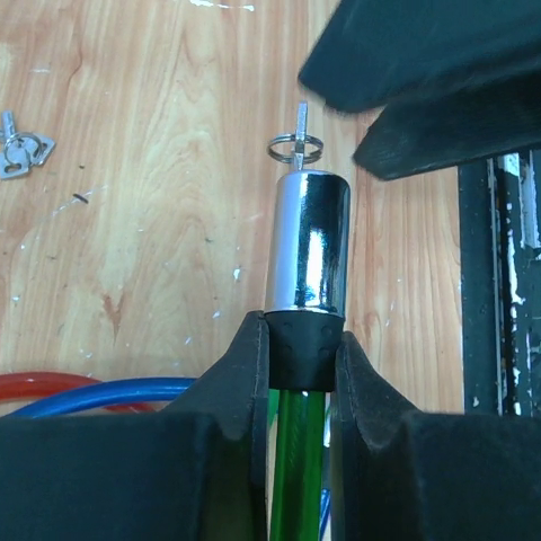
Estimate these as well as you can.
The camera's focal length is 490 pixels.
The estimated width of the cylinder is 20 millimeters.
The overall length of the cylinder works out to 38 millimeters.
From where the picture was taken, the cylinder is about 127 millimeters away.
